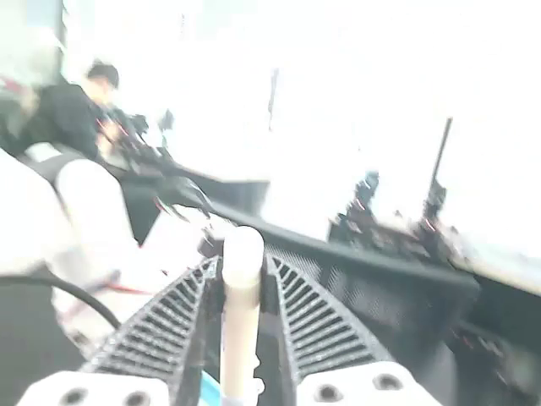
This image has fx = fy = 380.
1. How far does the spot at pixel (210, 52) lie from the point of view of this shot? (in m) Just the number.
2.73
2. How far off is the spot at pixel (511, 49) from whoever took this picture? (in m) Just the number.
1.64
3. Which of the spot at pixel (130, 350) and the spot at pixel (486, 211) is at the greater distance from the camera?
spot at pixel (486, 211)
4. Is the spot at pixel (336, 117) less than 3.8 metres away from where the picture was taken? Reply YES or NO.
YES.
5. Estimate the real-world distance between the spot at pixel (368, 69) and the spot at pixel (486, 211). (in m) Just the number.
0.94
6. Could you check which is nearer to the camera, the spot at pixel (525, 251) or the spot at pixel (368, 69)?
spot at pixel (525, 251)
